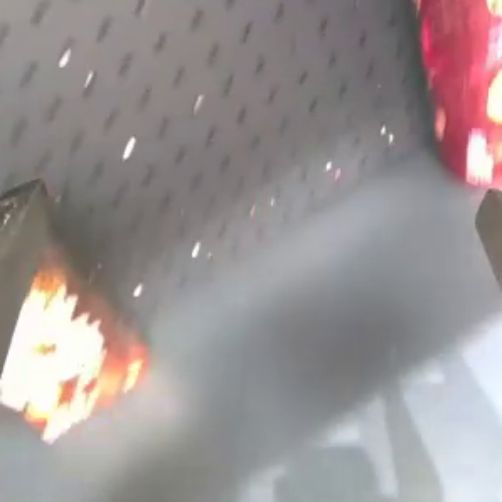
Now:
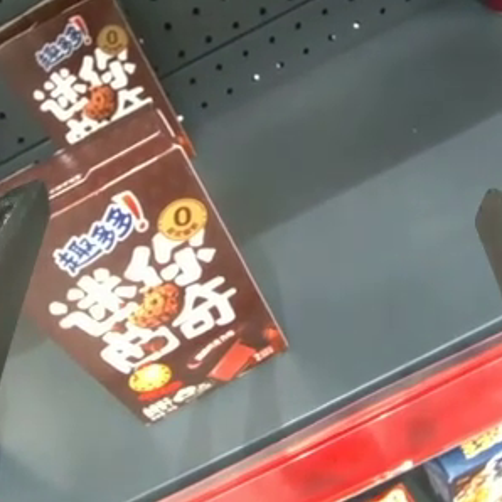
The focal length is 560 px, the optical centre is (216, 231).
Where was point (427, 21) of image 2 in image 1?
[385, 190]
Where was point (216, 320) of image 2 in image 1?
out of view
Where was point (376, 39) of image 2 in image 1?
[331, 211]
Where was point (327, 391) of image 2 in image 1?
out of view
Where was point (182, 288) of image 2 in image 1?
out of view
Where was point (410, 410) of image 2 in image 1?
out of view
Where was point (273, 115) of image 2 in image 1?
[234, 312]
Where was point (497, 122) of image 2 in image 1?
[479, 339]
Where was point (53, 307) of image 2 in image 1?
out of view
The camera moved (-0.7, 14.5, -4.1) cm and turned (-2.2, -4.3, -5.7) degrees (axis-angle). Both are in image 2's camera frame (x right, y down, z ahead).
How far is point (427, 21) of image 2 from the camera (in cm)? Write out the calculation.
Same point in image 1: (385, 190)
Lens distortion: small
Corrected for the turn = (385, 190) rotated by (2.2, 4.3, 5.7) degrees = (437, 187)
Parallax in y = 187 - 21 = 166 px
Pixels from centre = 187 - 231 = -44 px
Depth = (focal length * move down - pixels from centre * move ahead) / parallax = (560 * 14.5 - (-44) * (-4.1)) / 166 = (8120 - 180.4) / 166 = 7939.6 / 166 = 47.8 cm
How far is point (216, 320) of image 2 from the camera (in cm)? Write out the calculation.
Same point in image 1: out of view, so can't triangulate
Estimated depth ~ 27.7 cm
